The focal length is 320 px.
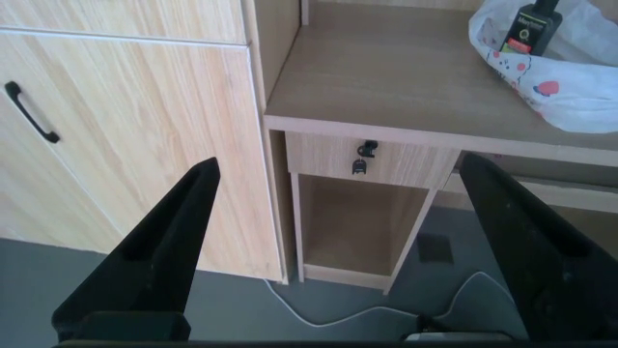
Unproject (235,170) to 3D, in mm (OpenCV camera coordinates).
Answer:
(-145, -19, 601)

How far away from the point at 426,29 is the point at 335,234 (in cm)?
63.1

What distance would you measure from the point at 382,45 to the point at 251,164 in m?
0.358

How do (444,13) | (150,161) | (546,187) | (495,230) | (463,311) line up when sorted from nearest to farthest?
1. (495,230)
2. (546,187)
3. (150,161)
4. (444,13)
5. (463,311)

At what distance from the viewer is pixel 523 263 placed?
0.301 feet

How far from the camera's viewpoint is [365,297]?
1010 millimetres

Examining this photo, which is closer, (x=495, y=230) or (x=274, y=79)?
(x=495, y=230)

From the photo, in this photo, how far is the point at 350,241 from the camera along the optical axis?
3.288 ft

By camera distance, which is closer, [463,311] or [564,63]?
[564,63]

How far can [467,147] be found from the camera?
47.9 centimetres

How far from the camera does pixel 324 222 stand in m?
1.038

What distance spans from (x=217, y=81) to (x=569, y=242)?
45.6cm

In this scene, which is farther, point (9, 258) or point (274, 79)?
point (9, 258)

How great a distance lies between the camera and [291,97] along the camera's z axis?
20.70 inches

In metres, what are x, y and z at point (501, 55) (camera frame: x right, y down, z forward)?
(0.302, -0.198, 0.490)

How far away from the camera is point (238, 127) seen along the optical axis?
0.516 m

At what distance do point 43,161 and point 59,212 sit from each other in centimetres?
24.8

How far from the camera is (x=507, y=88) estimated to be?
1.780 ft

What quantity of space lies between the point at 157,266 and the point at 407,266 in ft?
3.551

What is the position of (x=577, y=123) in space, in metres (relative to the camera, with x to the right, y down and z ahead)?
(0.398, -0.085, 0.461)

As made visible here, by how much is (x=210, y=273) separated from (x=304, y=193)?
537 millimetres

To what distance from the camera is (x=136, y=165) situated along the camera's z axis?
2.073ft

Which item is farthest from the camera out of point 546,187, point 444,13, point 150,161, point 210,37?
point 444,13
